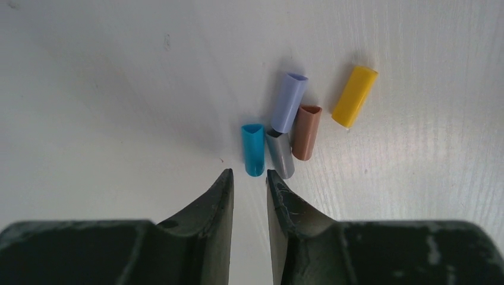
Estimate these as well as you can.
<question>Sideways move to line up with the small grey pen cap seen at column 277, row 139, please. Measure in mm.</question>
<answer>right: 15 mm</answer>
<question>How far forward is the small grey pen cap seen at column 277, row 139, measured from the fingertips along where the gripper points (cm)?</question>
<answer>1.0 cm</answer>
